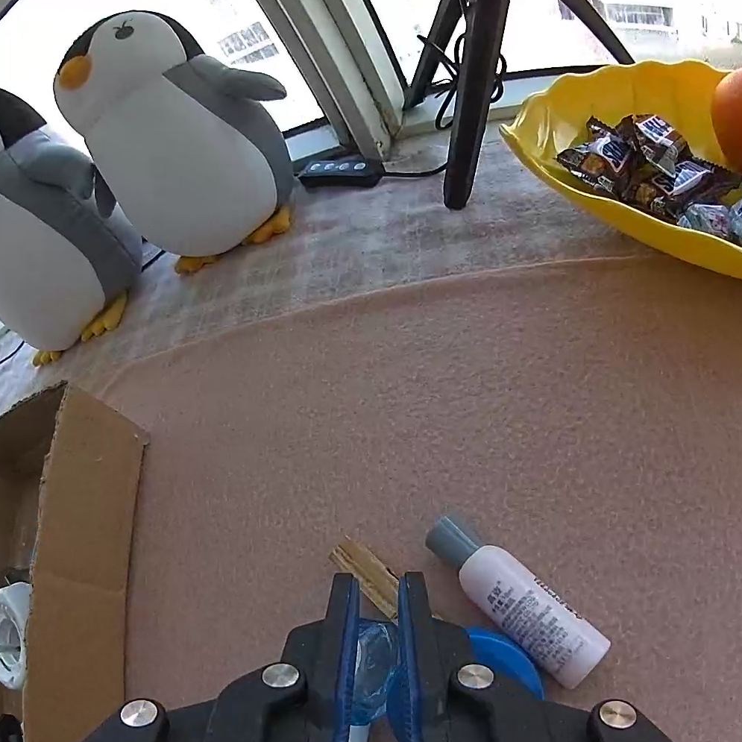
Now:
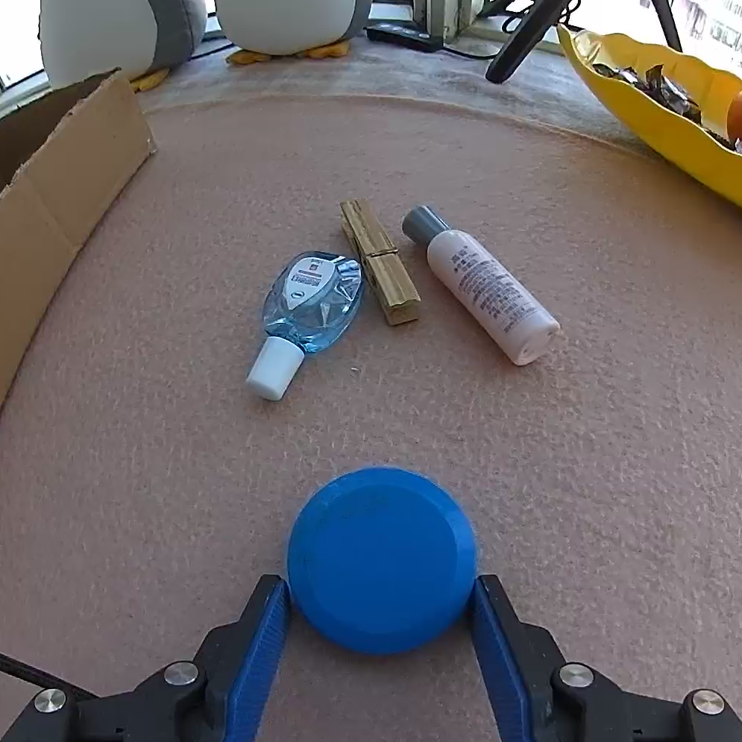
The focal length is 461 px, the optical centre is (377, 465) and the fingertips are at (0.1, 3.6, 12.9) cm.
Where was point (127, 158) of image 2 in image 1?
[124, 470]
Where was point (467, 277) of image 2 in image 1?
[507, 619]
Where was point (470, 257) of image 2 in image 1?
[506, 596]
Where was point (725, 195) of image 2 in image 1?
out of view
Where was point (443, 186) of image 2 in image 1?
[453, 439]
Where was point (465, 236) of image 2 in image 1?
[497, 558]
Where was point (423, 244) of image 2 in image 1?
[452, 566]
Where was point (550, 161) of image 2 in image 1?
[559, 334]
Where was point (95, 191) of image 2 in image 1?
[112, 527]
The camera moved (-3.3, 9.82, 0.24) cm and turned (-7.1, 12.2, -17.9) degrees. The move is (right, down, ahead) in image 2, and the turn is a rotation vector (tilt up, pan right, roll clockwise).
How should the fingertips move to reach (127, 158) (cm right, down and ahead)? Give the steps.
Match in image 1: (124, 470)
Lens distortion: too large to triangulate
Depth by eye ≈ 18.5 cm
Right of the camera ≈ -13.9 cm
Down from the camera ≈ -17.1 cm
Offset = (right, down, depth) - fingertips = (-13.9, -17.1, 18.5) - (0.1, 3.6, 12.9) = (-14.0, -20.7, 5.6) cm
If I closed now, would that point be between the fingertips? no
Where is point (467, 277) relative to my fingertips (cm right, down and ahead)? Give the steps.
Match in image 1: (507, 619)
Lens distortion: too large to triangulate
Depth by eye ≈ 13.9 cm
Right of the camera ≈ 2.9 cm
Down from the camera ≈ -6.1 cm
Offset = (right, down, depth) - fingertips = (2.9, -6.1, 13.9) - (0.1, 3.6, 12.9) = (2.8, -9.7, 1.0) cm
If I closed now, would that point be between the fingertips? no
